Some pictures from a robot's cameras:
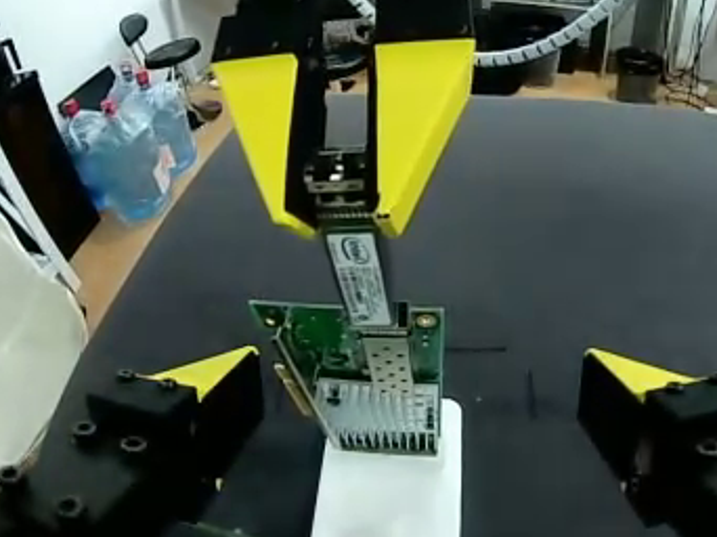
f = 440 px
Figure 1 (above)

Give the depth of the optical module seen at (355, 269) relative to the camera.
roughly 0.109 m
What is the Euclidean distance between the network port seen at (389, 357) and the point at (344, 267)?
roughly 0.059 m
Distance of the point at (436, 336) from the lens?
roughly 0.146 m
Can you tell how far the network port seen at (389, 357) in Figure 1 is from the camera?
roughly 0.156 m
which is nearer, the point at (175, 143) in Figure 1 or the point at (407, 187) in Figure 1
the point at (407, 187) in Figure 1
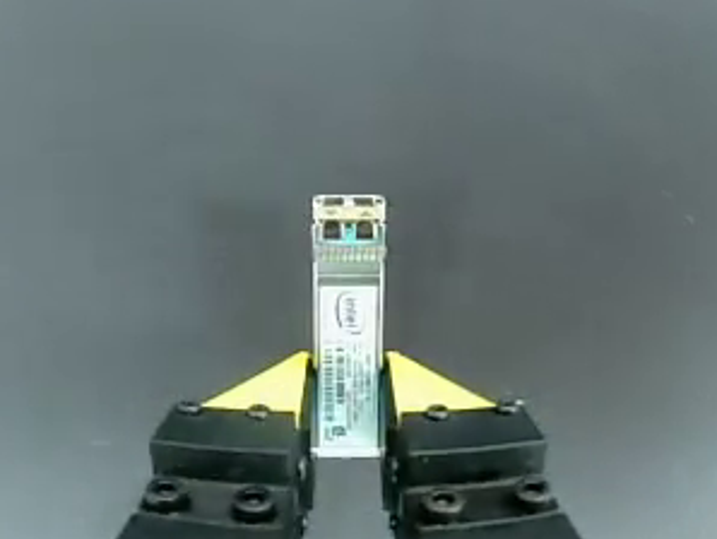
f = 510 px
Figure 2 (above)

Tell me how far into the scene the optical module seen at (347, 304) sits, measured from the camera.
roughly 0.113 m
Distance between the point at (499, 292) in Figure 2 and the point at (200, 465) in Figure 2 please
roughly 0.075 m
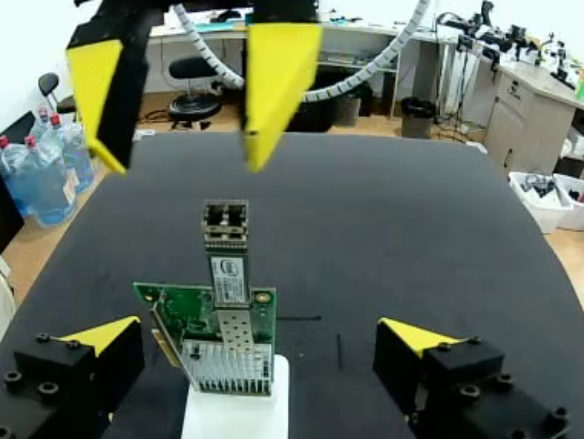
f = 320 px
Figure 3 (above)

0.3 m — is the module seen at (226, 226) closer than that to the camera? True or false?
true
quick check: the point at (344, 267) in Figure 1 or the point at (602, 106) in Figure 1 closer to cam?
the point at (344, 267) in Figure 1
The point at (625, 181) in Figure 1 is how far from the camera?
roughly 0.382 m
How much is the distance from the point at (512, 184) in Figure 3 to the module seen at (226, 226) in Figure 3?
roughly 1.939 m
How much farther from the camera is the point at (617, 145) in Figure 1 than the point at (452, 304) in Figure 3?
0.119 m
